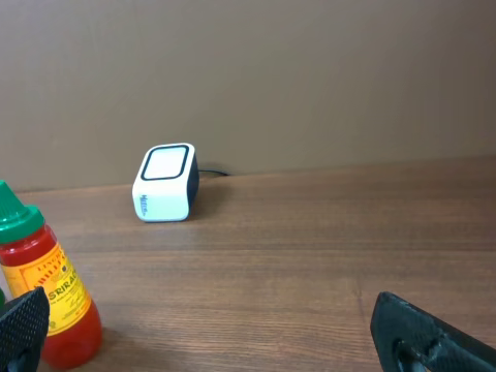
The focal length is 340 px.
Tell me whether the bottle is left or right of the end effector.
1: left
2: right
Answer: 1
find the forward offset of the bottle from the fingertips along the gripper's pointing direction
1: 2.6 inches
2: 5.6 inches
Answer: 2
